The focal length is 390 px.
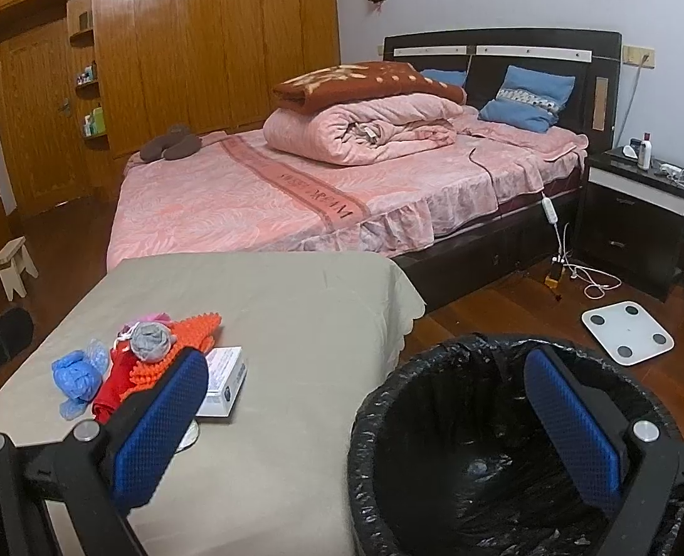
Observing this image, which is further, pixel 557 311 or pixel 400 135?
pixel 400 135

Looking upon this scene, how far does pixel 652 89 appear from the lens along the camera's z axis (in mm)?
1117

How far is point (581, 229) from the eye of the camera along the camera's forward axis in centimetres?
140.0

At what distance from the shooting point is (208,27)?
2.657 meters

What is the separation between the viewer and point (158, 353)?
0.378 meters

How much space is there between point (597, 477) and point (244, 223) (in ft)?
3.294

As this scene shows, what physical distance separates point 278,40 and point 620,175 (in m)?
3.069

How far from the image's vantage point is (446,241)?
1225mm

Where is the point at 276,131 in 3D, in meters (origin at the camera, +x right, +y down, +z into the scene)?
(-0.286, -0.620, 1.548)

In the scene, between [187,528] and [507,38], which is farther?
[507,38]

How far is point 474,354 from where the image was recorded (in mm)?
400

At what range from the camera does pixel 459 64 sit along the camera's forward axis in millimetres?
2042

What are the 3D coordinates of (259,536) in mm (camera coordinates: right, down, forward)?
(-74, 225, 272)

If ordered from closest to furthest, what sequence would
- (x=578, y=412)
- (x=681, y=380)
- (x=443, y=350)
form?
1. (x=578, y=412)
2. (x=443, y=350)
3. (x=681, y=380)

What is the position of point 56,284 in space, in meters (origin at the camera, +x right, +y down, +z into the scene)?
(-1.647, 0.076, 1.768)

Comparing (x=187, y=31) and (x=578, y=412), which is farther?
(x=187, y=31)

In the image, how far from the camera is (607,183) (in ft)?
3.982

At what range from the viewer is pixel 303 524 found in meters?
0.283

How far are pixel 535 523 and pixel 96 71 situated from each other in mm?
3775

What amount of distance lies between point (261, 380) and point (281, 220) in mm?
624

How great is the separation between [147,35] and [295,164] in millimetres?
2377

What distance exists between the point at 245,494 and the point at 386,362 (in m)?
0.251

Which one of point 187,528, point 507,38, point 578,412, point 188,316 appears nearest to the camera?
point 578,412
